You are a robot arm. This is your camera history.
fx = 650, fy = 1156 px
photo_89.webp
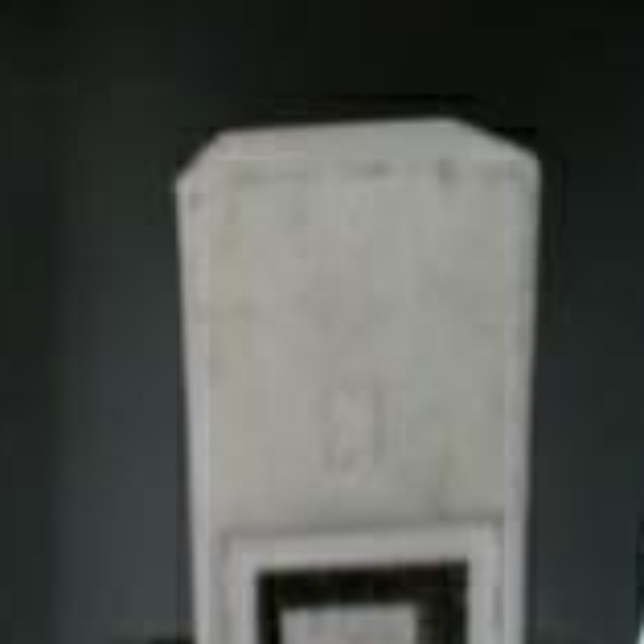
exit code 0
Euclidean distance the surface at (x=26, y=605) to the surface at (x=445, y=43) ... 103mm.
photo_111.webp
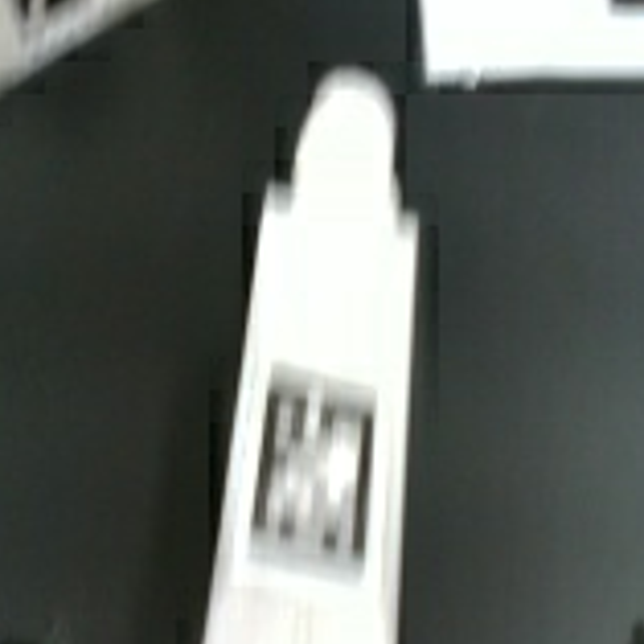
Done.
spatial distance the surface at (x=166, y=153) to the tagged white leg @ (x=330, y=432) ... 78mm.
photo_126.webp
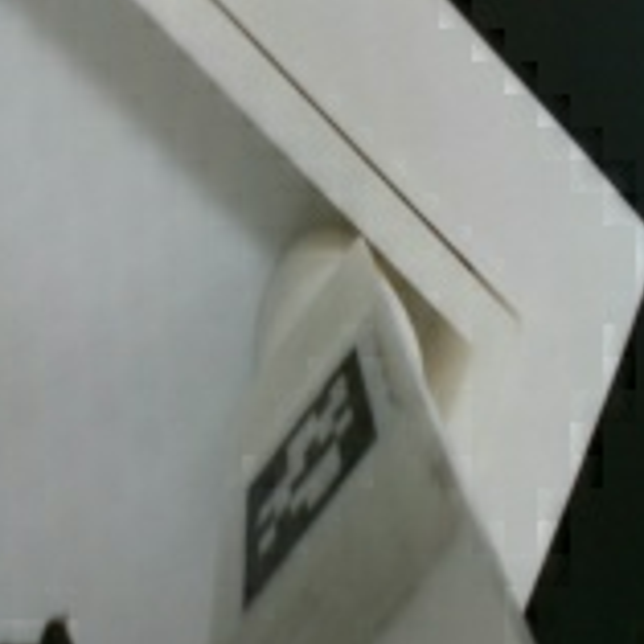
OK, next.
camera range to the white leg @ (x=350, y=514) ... 70mm.
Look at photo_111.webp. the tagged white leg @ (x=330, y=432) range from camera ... 116mm.
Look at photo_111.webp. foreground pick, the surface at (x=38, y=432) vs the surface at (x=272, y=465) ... The surface at (x=272, y=465).
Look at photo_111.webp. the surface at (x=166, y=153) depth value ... 171mm.
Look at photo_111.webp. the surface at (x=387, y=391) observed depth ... 118mm.
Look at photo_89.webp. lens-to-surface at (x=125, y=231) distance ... 118mm.
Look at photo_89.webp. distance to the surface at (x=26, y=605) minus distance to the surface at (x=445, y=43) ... 24mm.
